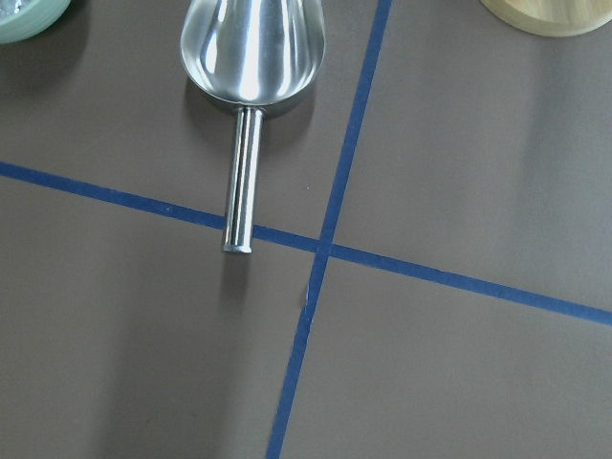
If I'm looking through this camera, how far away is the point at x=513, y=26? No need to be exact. ~35 cm
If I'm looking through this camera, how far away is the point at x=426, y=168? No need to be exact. ~34 cm
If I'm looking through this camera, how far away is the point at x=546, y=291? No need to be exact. ~33 cm
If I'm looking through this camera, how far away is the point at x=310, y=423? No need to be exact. ~32 cm
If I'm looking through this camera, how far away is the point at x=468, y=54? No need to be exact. ~34 cm
